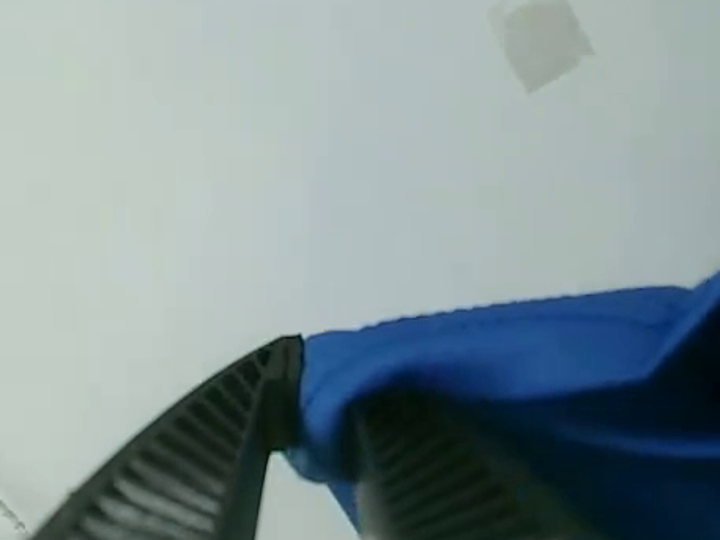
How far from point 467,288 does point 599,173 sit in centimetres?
13.6

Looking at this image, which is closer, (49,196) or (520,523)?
(520,523)

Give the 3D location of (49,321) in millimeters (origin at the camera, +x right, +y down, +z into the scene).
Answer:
(-241, 40, 553)

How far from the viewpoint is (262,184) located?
1.759 ft

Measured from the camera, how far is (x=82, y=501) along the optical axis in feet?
0.291

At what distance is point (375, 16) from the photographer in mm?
510

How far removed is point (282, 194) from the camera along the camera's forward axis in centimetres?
53.9

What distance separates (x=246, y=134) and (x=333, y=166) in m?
0.069

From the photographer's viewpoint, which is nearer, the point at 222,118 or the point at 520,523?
the point at 520,523

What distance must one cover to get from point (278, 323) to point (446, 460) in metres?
0.474

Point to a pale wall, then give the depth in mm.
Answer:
(244, 92), 516 mm

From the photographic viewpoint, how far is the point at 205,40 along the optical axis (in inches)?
19.83

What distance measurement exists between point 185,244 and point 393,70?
206mm

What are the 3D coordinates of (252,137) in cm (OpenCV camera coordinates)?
(-8.0, -9.9, 52.6)

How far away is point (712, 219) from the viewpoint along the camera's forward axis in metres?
0.569

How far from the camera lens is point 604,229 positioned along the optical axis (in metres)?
0.563

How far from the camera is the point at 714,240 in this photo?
0.572 meters

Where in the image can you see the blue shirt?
(588, 375)

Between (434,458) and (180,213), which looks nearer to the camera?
(434,458)
